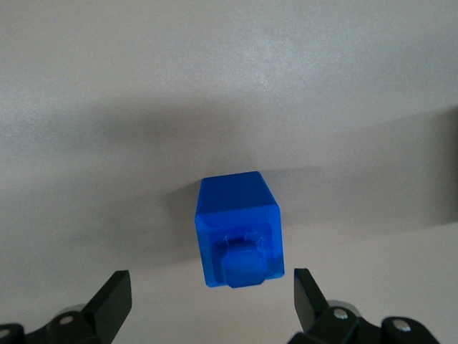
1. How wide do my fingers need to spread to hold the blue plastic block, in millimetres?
approximately 45mm
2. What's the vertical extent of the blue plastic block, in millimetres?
approximately 84mm
